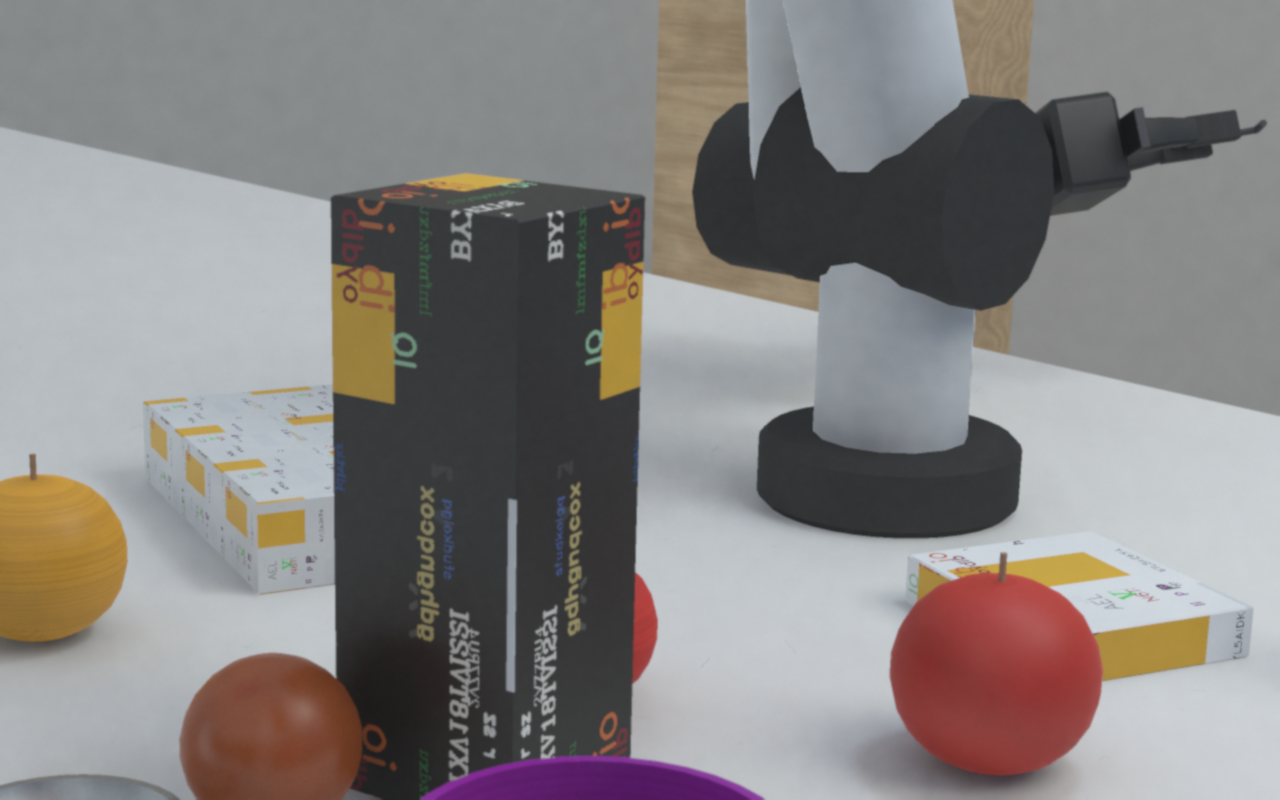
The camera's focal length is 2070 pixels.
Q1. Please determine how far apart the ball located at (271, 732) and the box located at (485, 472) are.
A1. 0.101 metres

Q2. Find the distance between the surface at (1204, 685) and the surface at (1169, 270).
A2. 2.586 metres

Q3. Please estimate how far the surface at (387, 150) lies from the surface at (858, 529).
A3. 2.925 metres

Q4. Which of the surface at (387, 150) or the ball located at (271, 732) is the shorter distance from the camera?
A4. The ball located at (271, 732)

